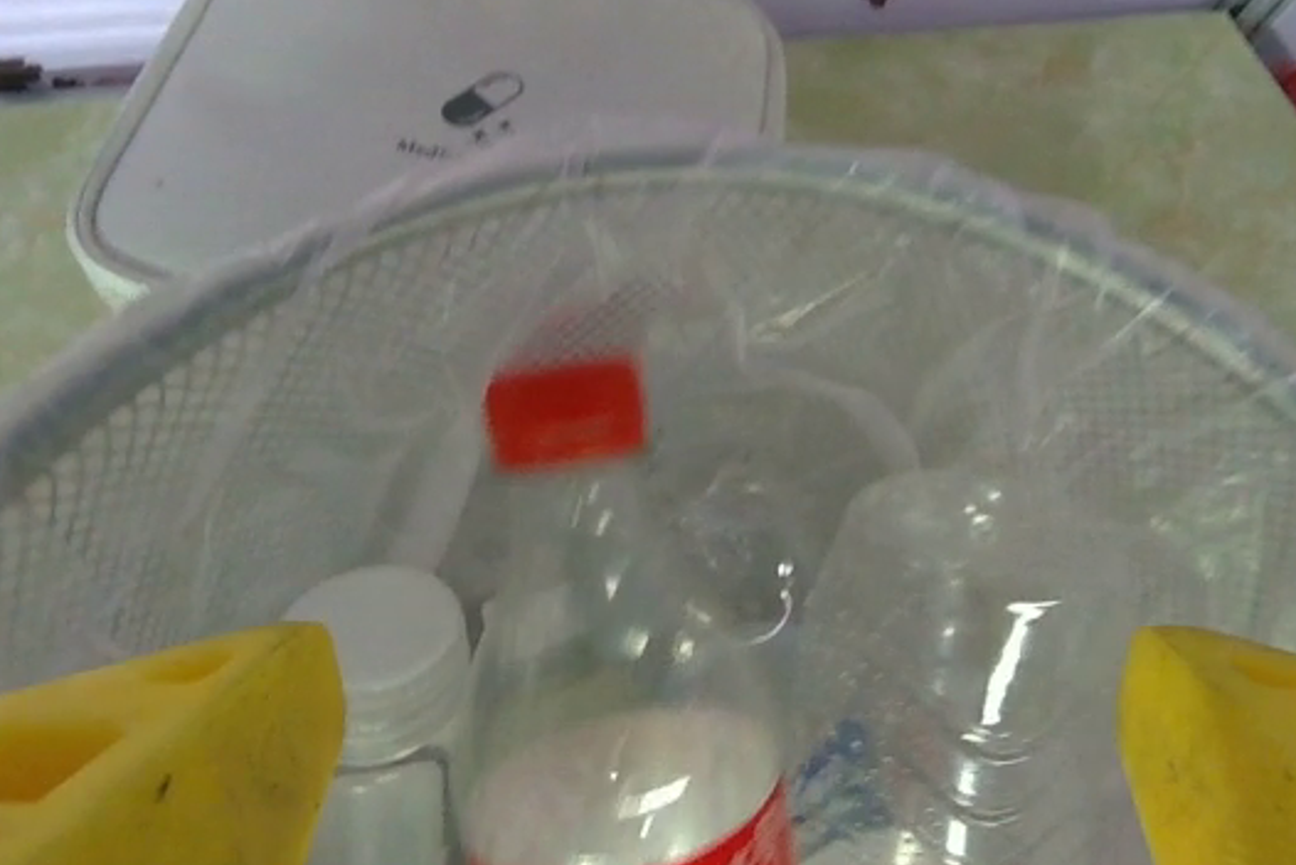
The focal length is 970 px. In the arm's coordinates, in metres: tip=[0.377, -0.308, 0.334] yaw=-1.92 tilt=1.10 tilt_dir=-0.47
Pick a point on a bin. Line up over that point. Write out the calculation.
Bin: pixel (200, 459)
Where the gripper would land: (551, 827)
Error right in the picture: about -0.069 m
Error up in the picture: about 0.031 m
Picture right, in the arm's axes = (cos(yaw), sin(yaw)) = (cos(-1.92), sin(-1.92)) = (-0.342, -0.940)
Picture up, in the arm's axes = (-sin(yaw), cos(yaw)) = (0.940, -0.342)
Move = error right * picture right + error up * picture up = -0.069 * (-0.342, -0.940) + 0.031 * (0.940, -0.342) = (0.053, 0.054) m
Goal = tip + move = (0.377, -0.308) + (0.053, 0.054) = (0.430, -0.254) m
Distance to move = sqrt(0.053^2 + 0.054^2) = 0.076 m
Lined up to begin with (within 0.02 m)? 0.076 >= 0.02, so no
